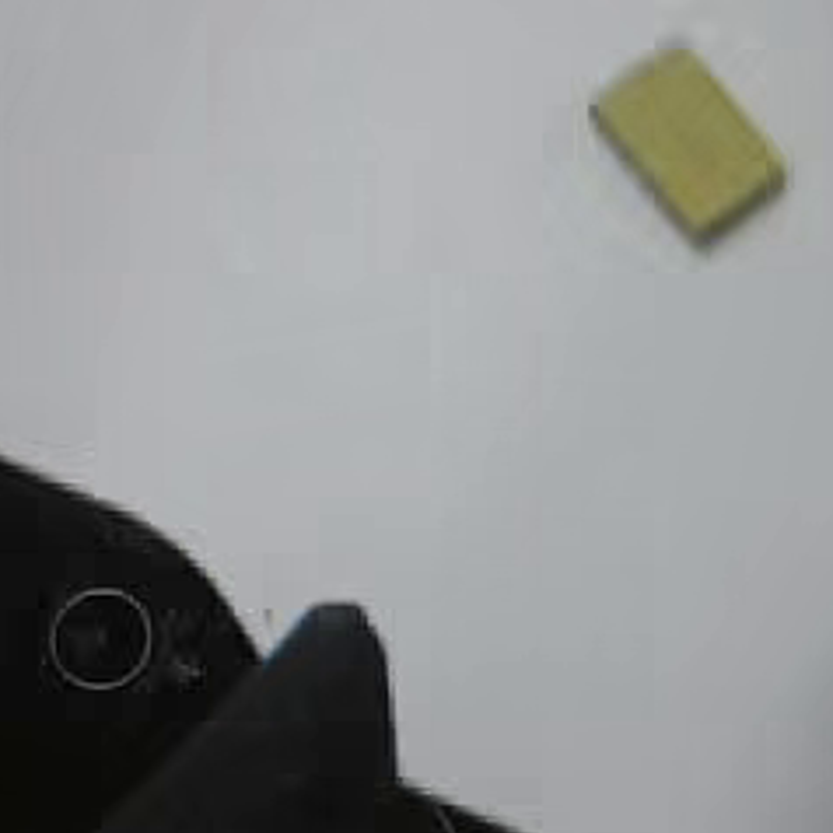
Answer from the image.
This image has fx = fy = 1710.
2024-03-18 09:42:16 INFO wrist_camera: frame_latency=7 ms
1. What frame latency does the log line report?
The log line reports a frame latency of 7 ms.
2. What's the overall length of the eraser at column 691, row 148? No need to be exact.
about 0.03m
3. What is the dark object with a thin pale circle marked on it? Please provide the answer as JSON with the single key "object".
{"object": "part of the gripper"}
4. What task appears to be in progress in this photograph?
The gripper may be approaching an object on the pale surface to pick it up, although it is not holding anything in view.
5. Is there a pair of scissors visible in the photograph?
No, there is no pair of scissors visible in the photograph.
